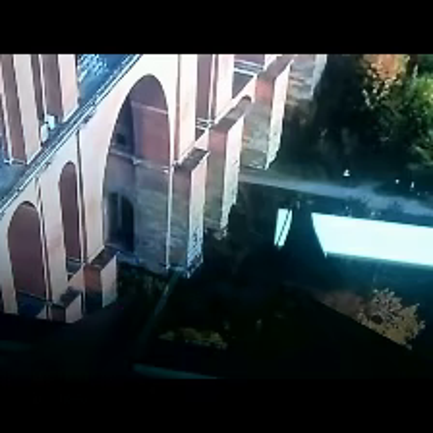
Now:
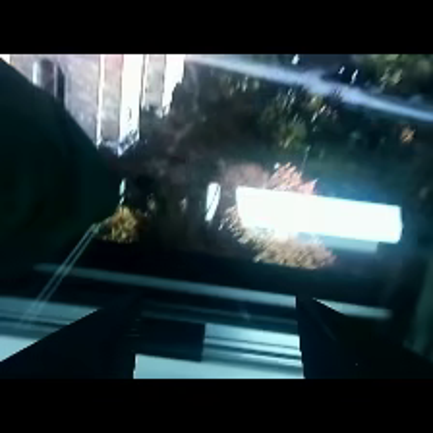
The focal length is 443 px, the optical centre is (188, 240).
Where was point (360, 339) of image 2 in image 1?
on the gripper
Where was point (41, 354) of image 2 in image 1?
on the gripper
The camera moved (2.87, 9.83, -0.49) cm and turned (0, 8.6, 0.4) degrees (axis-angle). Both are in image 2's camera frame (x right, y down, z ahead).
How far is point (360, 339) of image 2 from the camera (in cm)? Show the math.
In image 1: it moves with the camera, so can't triangulate
Depth ~ 12.4 cm
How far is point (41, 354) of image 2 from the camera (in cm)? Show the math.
In image 1: it moves with the camera, so can't triangulate
Depth ~ 11.1 cm
